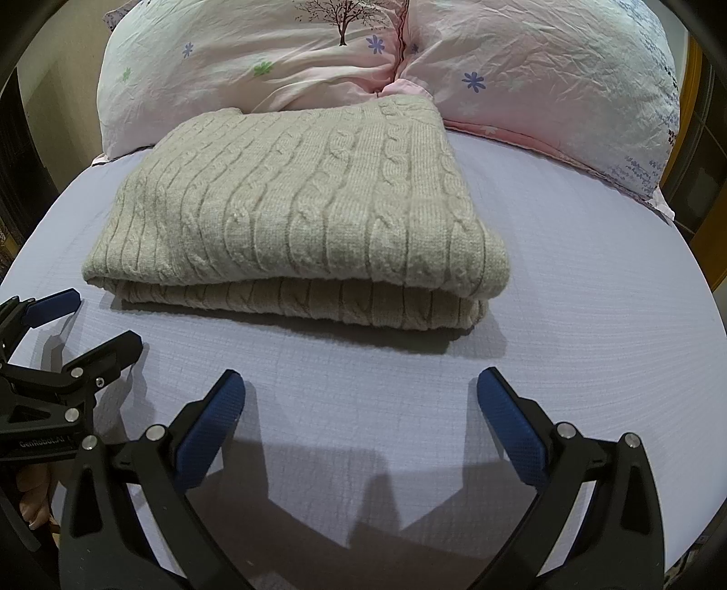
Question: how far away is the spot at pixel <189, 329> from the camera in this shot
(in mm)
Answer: 130 millimetres

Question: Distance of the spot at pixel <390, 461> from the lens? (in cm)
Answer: 10.0 centimetres

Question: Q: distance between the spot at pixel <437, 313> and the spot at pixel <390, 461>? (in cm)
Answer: 6.6 centimetres

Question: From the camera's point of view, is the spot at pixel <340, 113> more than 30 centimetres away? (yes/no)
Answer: No

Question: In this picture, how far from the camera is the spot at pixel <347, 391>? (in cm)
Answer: 11.7 centimetres

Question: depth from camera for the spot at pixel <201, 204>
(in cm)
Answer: 9.9 centimetres

